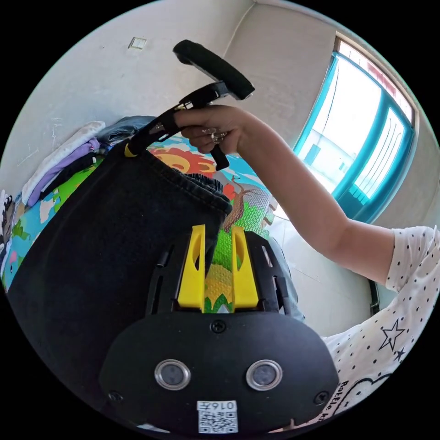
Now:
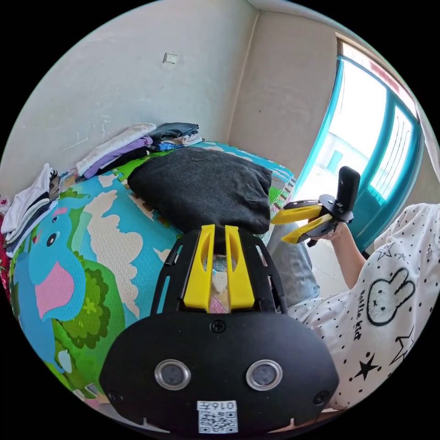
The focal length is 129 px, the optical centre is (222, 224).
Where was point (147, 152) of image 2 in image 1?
[93, 159]
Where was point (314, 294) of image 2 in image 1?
hidden
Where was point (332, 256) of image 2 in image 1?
[313, 257]
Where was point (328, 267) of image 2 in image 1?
[310, 269]
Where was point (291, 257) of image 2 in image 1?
hidden
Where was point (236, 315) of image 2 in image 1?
on the gripper
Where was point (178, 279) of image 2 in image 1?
on the gripper
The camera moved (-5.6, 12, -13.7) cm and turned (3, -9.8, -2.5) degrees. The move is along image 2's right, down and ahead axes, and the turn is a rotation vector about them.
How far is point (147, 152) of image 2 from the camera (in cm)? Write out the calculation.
Match in image 1: (93, 159)
Lens distortion: too large to triangulate
Estimated depth ≈ 57.2 cm
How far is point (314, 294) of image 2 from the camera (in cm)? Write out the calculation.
Match in image 1: hidden, so can't triangulate
Estimated depth ≈ 37.7 cm
